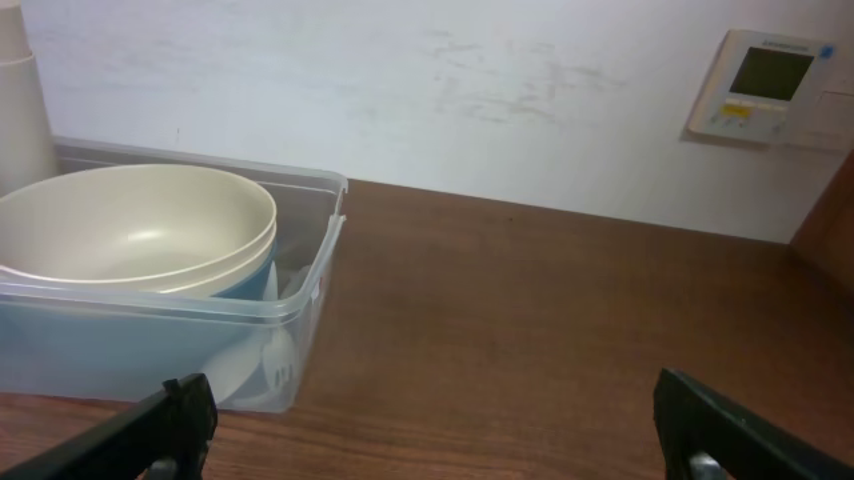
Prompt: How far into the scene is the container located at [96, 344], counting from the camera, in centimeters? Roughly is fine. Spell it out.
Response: Twenty-three centimetres.

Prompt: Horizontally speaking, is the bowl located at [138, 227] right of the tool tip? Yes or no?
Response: No.

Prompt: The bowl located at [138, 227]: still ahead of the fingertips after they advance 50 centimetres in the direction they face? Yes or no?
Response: No.

